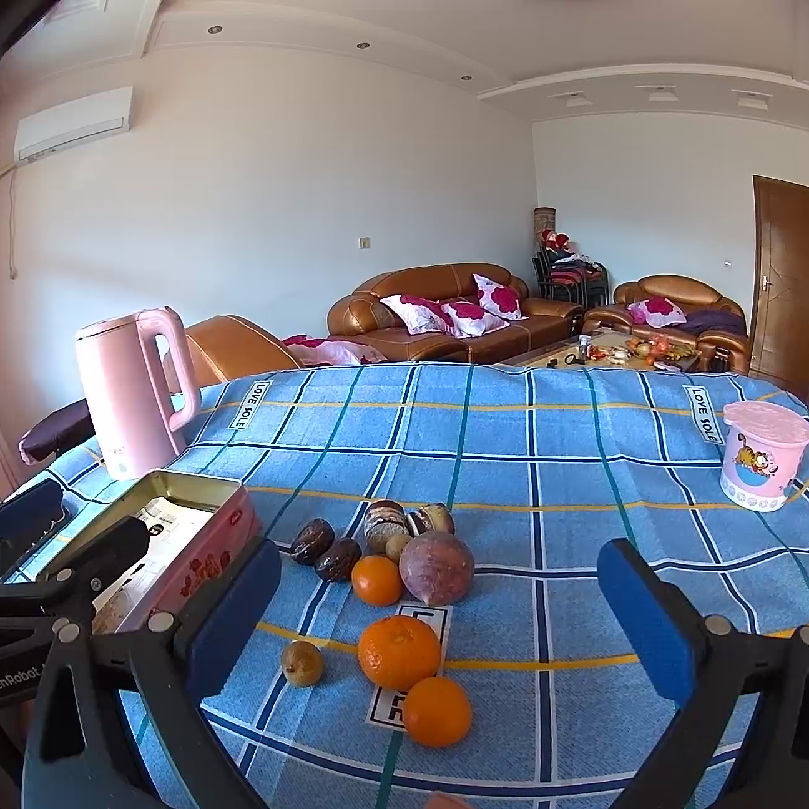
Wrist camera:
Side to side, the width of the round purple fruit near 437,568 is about 5cm.
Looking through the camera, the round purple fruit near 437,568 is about 22cm away.
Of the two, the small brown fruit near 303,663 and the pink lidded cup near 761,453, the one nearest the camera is the small brown fruit.
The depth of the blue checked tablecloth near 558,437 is 42cm.
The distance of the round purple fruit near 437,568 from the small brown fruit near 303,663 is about 10cm.
